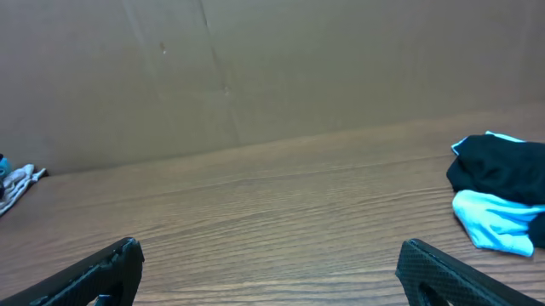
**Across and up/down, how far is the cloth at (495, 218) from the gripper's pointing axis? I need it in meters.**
Go 0.238m to the right and 0.113m down.

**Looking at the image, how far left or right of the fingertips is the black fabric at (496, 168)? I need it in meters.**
Approximately 0.276m to the right.

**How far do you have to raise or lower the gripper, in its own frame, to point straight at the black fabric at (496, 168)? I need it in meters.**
It's 0.086m down.

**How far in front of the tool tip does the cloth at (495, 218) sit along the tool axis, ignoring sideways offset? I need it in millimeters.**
I'd say 165mm.

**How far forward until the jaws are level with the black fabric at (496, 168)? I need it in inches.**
Approx. 8.9in.

